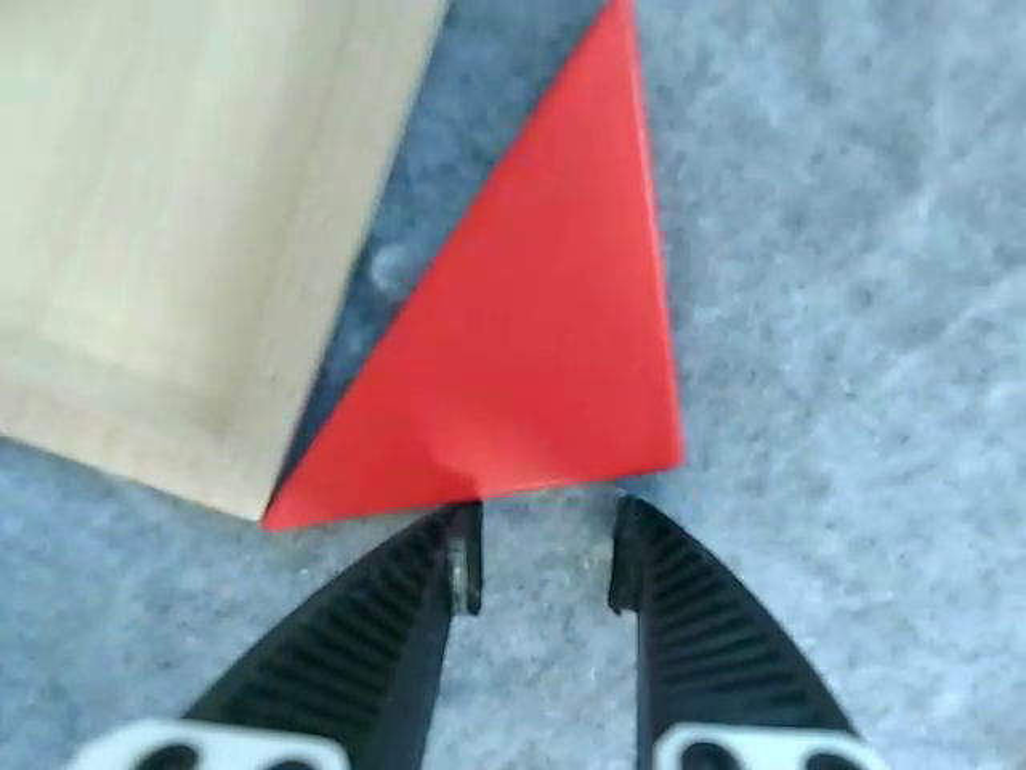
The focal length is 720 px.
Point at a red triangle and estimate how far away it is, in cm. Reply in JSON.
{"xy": [521, 369], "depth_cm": 10.7}
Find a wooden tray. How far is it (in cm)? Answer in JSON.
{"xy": [197, 148], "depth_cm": 10.5}
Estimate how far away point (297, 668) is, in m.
0.084
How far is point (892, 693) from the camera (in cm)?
13.5
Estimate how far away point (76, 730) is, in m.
0.134
